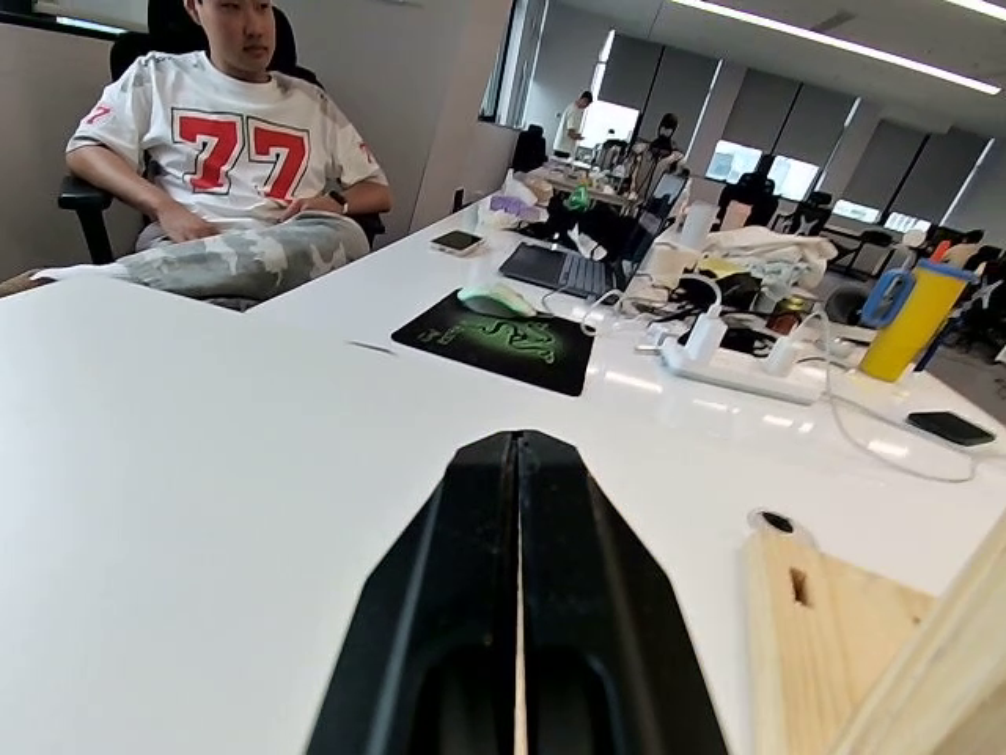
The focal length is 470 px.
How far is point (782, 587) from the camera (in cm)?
31.2
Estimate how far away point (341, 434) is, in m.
0.388
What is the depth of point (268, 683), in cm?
21.7
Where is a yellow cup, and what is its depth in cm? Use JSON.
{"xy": [909, 305], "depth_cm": 82.9}
